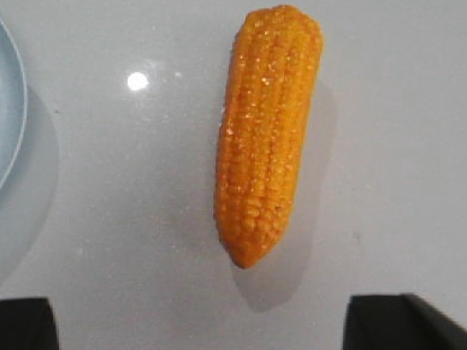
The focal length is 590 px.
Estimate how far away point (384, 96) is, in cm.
32.6
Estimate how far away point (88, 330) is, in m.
0.297
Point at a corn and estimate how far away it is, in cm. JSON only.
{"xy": [279, 42], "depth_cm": 29.4}
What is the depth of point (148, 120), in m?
0.336
